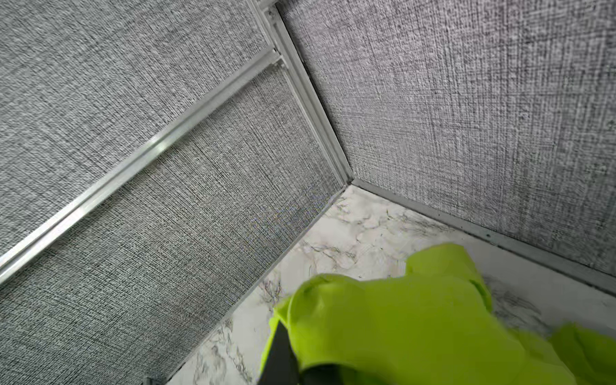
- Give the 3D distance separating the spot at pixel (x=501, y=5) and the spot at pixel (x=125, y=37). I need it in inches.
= 21.3
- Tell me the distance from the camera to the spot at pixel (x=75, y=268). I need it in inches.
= 17.3
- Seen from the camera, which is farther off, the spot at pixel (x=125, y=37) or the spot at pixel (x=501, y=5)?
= spot at pixel (x=125, y=37)
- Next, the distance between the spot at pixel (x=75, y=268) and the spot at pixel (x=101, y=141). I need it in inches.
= 9.5
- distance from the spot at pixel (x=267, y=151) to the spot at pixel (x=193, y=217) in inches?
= 9.1
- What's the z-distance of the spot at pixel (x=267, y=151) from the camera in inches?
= 23.1
